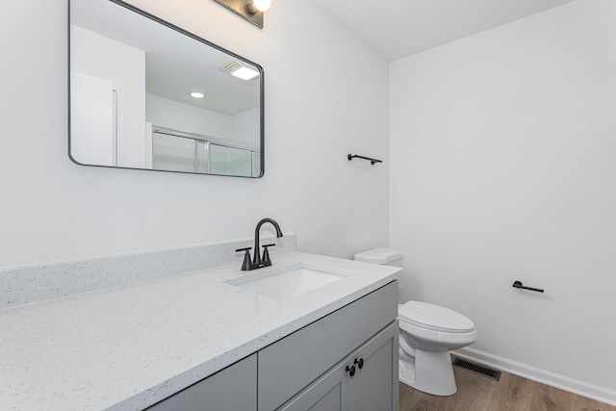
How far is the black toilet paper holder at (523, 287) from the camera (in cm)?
194.5
